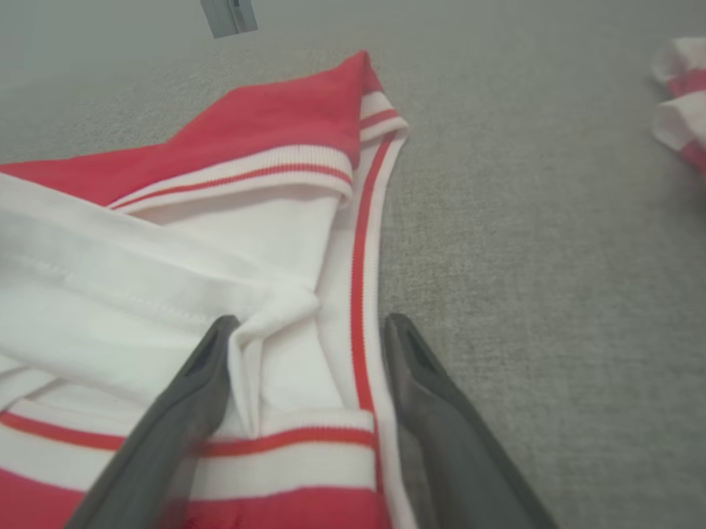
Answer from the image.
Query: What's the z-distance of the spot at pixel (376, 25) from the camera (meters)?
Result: ~0.219 m
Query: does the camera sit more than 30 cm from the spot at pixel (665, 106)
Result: no
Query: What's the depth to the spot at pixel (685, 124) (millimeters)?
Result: ~124 mm
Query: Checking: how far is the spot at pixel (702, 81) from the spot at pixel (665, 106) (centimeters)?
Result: ~1.7 cm
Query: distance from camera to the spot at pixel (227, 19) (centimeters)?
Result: ~54.7 cm
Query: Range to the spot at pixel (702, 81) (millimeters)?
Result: ~132 mm
